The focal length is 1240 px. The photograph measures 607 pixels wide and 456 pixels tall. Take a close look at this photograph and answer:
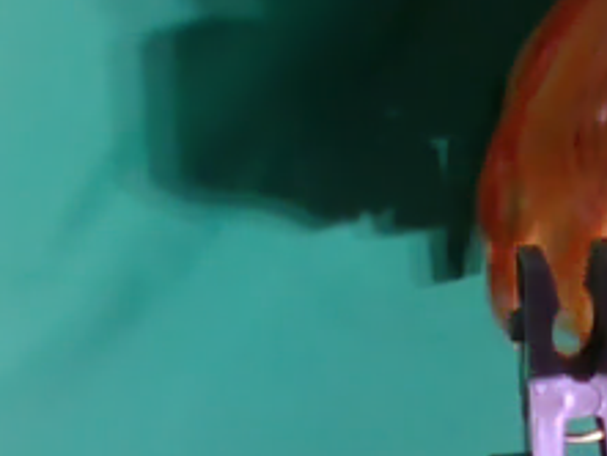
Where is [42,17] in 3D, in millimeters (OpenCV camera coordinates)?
(-48, -39, 233)

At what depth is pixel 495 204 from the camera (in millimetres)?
229

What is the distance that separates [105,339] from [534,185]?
0.326ft

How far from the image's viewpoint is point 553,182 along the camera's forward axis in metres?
0.252

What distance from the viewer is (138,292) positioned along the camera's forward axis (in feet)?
0.884

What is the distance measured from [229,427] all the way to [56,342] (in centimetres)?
4.8

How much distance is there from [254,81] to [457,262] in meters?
0.068

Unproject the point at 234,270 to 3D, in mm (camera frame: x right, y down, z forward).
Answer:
(-15, 9, 271)

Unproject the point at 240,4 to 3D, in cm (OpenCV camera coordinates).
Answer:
(-1.2, -4.3, 23.9)

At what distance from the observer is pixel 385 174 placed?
0.872ft

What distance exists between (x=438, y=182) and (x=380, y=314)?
3.6cm

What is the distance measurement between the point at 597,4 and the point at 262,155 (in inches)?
2.99

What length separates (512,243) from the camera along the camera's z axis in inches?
9.31

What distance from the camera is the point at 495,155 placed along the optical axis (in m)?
0.224

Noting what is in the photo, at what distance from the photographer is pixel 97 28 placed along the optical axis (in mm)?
236

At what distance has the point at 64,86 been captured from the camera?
9.50 inches

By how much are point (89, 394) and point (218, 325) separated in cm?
3.3

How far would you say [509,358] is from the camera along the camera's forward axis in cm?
30.1
